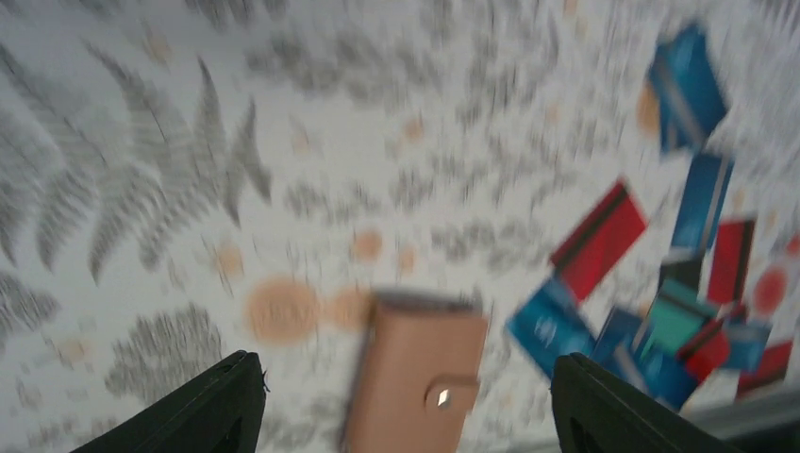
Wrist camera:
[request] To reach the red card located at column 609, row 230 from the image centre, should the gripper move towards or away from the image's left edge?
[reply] Away from
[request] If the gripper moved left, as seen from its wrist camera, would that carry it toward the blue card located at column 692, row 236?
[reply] No
